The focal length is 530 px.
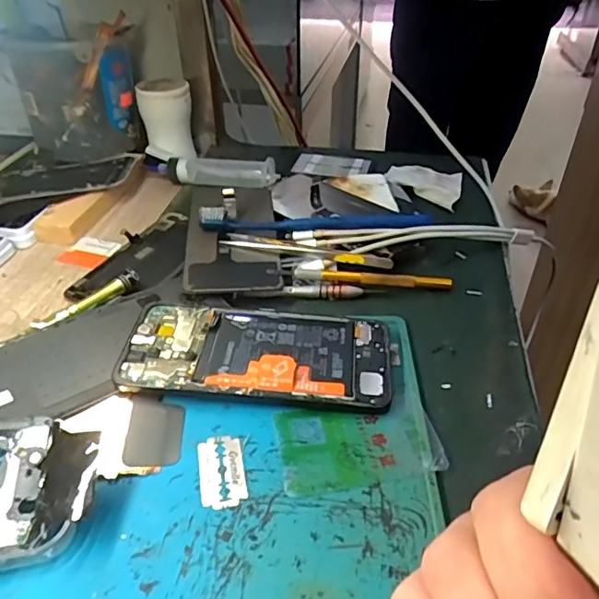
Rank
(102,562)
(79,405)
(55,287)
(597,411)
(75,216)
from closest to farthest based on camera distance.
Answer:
(597,411), (102,562), (79,405), (55,287), (75,216)

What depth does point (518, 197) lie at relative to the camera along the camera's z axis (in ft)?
6.703

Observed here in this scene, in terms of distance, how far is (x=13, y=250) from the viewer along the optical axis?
446 mm

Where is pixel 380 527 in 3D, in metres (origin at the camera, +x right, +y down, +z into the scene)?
(0.038, 0.107, 0.249)

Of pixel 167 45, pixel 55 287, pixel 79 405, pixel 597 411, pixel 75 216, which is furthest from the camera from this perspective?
pixel 167 45

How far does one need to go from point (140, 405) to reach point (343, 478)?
12.4 cm

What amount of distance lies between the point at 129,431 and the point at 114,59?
39.0 centimetres

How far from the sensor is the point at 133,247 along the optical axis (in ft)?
1.438

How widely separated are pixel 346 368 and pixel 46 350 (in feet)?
0.603

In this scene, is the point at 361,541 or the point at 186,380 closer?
the point at 361,541

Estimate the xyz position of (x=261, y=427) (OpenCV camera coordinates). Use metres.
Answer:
(-0.021, 0.071, 0.296)

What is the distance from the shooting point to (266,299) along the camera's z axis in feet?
1.263

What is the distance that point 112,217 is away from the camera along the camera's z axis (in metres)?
0.502

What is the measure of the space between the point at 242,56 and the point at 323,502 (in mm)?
424

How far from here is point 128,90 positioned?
0.542 metres

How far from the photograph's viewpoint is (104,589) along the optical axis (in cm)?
22.9

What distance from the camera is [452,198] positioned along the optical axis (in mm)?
488

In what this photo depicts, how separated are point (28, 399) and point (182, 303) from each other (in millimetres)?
112

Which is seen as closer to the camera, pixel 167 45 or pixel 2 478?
pixel 2 478

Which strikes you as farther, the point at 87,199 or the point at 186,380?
the point at 87,199

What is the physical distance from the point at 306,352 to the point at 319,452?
0.066m

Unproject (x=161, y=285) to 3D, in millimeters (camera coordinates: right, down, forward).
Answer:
(-99, -10, 380)

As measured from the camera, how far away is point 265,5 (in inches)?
43.88
